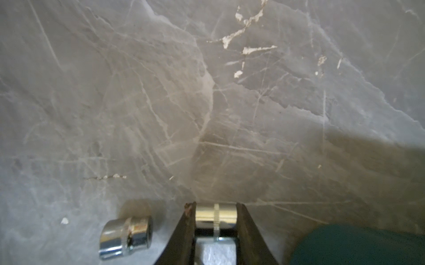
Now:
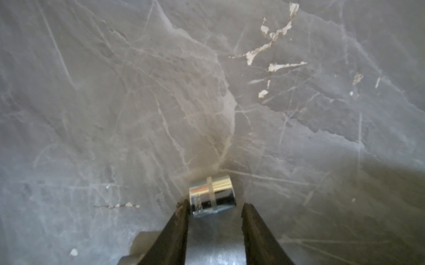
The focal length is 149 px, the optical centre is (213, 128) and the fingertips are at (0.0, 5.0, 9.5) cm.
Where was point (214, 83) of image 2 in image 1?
[194, 65]
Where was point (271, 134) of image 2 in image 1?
[246, 110]
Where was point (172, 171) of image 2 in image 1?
[156, 144]
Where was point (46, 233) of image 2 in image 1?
[37, 204]
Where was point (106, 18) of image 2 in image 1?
[91, 5]
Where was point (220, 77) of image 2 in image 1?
[199, 60]
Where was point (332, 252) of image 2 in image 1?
[301, 212]
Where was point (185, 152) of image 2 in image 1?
[168, 127]
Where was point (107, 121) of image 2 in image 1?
[94, 100]
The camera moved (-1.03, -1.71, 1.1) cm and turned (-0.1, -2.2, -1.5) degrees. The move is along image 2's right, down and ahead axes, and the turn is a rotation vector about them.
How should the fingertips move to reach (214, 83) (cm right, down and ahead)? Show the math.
Same point in image 1: (194, 65)
Lens distortion: small
Corrected for the turn = (194, 65) rotated by (0.1, 2.2, 1.5) degrees = (201, 65)
Disparity in y = 65 - 83 = -18 px
Pixels from centre = 65 - 128 = -63 px
Depth = (focal length × move down - pixels from centre × move ahead) / disparity = (149 × (-1.71) - (-63) × 1.1) / (-18) = (-254.79 - (-69.3)) / (-18) = -185.49 / (-18) = 10.3 cm
Right of the camera ≈ 0.1 cm
Down from the camera ≈ -2.9 cm
Offset = (right, down, depth) - fingertips = (0.1, -2.9, 10.3) - (0.0, 5.0, 9.5) = (0.1, -7.9, 0.8) cm
Between the fingers? no
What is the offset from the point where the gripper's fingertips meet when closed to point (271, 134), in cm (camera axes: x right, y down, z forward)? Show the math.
Same point in image 1: (246, 110)
Lens distortion: small
Corrected for the turn = (246, 110) rotated by (0.1, 2.2, 1.5) degrees = (253, 111)
Disparity in y = 111 - 134 = -23 px
Pixels from centre = 111 - 128 = -17 px
Depth = (focal length × move down - pixels from centre × move ahead) / disparity = (149 × (-1.71) - (-17) × 1.1) / (-23) = (-254.79 - (-18.7)) / (-23) = -236.09 / (-23) = 10.3 cm
Right of the camera = (x - centre x) × depth / focal length = (271 - 213) × 10.3 / 149 = 4.0 cm
Down from the camera = (y - centre y) × depth / focal length = (134 - 128) × 10.3 / 149 = 0.4 cm
Offset = (right, down, depth) - fingertips = (4.0, 0.4, 10.3) - (0.0, 5.0, 9.5) = (4.0, -4.6, 0.8) cm
Between the fingers? no
